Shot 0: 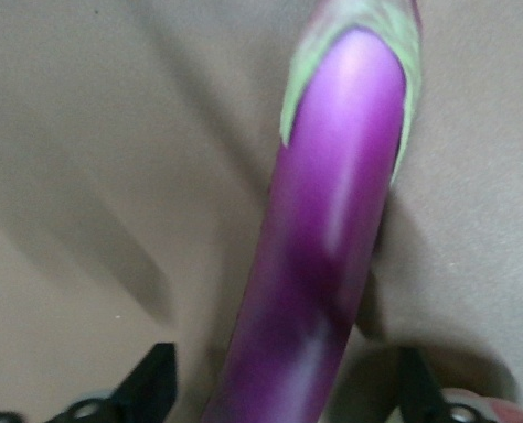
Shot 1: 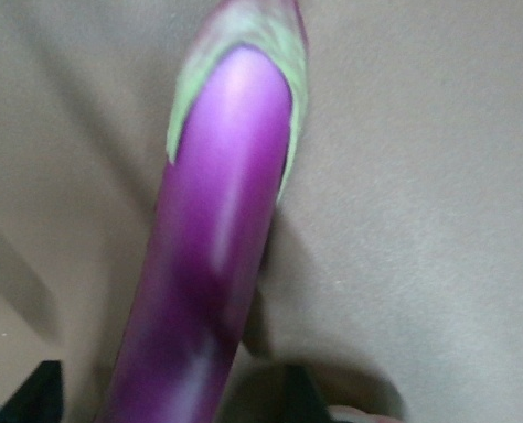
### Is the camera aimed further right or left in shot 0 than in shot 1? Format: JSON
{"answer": "left"}

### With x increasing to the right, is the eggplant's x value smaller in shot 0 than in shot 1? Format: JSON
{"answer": "no"}

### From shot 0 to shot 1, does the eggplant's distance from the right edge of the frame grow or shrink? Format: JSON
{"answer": "grow"}

